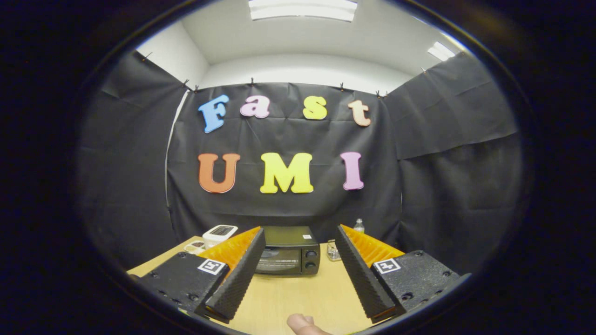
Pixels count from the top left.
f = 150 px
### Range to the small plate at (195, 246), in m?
0.598 m

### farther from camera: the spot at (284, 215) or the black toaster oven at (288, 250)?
the spot at (284, 215)

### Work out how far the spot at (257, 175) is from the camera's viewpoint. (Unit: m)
1.021 m

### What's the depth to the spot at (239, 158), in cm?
102.6 cm

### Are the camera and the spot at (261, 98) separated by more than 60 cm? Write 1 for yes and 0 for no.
1

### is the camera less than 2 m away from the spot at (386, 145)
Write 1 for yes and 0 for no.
1

